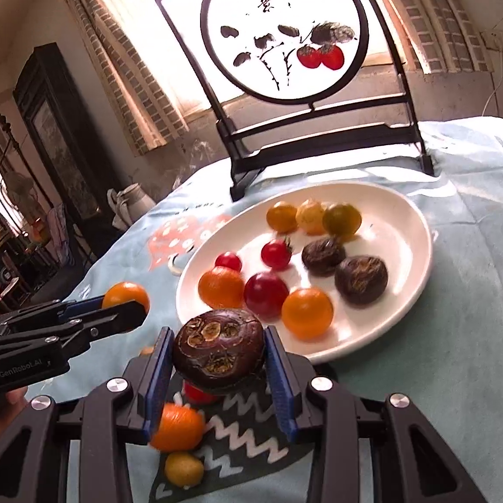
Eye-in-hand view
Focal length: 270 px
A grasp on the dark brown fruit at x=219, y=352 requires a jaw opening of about 4.0 centimetres.
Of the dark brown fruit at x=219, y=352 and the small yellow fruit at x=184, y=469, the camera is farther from the small yellow fruit.
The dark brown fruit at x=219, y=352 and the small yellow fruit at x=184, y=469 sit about 10.6 centimetres from each other.
